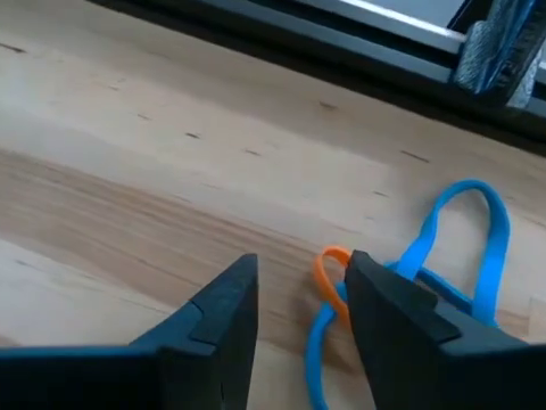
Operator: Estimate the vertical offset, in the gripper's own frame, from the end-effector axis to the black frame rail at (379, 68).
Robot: 0.055 meters up
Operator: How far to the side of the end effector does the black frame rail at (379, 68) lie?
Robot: 0.028 meters to the right
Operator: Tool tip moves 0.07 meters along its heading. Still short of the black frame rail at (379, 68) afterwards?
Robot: no
